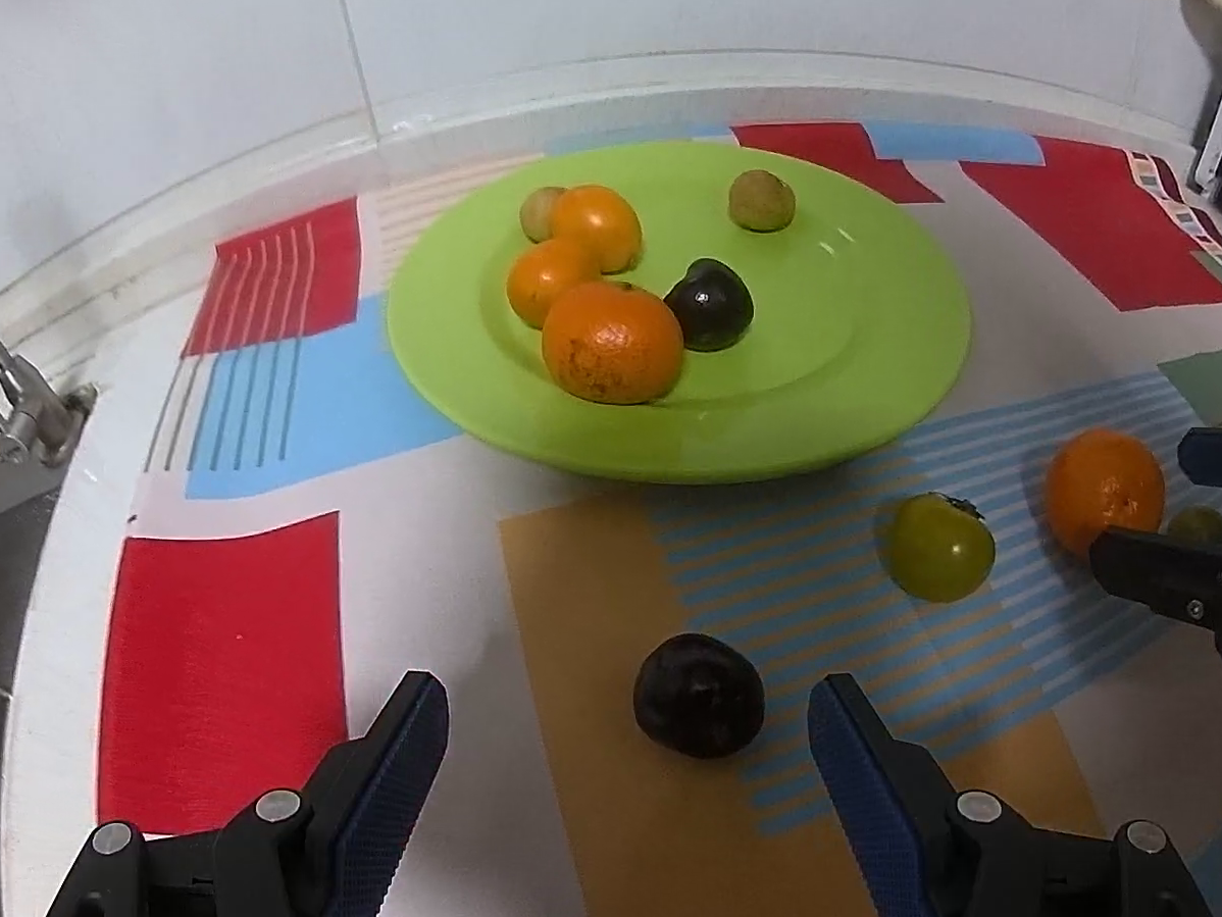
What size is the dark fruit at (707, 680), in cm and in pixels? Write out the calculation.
Physical size ≈ 2.5 cm
Edge pixels: (677, 751), (724, 642)
Apparent size = √((724 − 677)² + (751 − 642)²) = 119 px
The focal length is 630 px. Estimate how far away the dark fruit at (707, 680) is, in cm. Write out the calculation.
Distance from the camera = focal length × physical size / apparent size = 630 × 2.5 / 119 = 13.2 cm
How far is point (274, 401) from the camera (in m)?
0.210
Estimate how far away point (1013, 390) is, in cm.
19.7
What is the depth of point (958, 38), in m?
0.272
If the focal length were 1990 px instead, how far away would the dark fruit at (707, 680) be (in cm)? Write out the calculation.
Distance from the camera = focal length × physical size / apparent size = 1990 × 2.5 / 119 = 41.8 cm
